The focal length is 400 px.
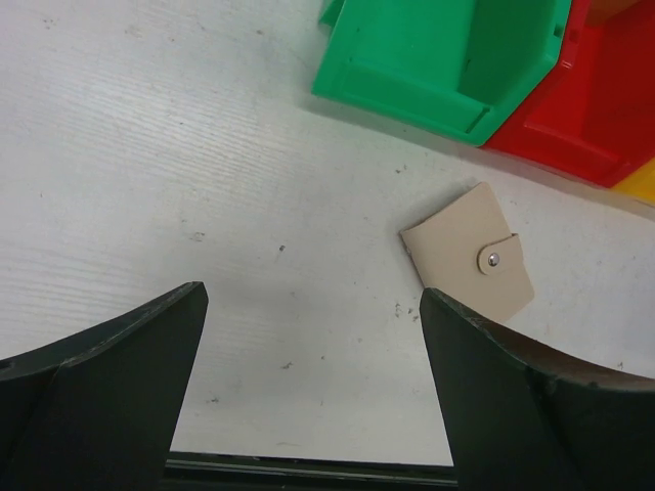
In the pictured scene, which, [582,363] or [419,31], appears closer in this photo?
[582,363]

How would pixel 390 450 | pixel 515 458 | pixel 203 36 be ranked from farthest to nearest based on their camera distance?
pixel 390 450, pixel 203 36, pixel 515 458

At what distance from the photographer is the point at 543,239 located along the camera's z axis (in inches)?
12.93

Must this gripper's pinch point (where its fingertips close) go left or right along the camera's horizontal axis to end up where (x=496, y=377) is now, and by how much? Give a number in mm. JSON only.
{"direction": "right", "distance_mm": 41}

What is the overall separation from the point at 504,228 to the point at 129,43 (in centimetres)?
26.8

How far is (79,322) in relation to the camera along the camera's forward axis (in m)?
0.23

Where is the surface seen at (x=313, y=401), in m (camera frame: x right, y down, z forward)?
(-0.008, 0.106, 0.281)

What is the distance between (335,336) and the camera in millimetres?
280

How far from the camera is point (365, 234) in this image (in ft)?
0.92

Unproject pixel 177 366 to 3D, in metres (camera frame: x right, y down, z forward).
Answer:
(-0.046, 0.036, 0.125)

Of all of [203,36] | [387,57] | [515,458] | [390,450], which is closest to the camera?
[515,458]

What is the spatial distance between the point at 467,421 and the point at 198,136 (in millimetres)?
210

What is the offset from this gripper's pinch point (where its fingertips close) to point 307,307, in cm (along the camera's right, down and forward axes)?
(-0.7, 2.2, 12.3)

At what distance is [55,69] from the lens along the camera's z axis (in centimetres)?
21.4

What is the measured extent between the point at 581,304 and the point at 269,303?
275 millimetres

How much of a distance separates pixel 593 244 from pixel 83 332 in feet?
1.26

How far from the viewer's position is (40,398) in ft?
0.22

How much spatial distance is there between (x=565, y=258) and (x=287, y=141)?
25.3 cm

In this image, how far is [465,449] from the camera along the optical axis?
103mm

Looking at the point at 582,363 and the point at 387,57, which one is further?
the point at 387,57

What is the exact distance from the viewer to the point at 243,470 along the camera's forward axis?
27.1 centimetres

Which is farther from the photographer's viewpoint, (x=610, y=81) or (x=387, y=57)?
(x=610, y=81)

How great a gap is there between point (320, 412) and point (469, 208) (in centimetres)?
17.8

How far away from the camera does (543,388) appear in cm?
6.6

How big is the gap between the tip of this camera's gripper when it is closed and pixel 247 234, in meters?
0.12

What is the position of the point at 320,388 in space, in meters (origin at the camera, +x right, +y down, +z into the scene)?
(-0.003, 0.097, 0.281)

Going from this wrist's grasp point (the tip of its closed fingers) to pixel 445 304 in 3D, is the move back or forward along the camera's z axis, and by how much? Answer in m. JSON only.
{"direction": "back", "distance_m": 0.026}
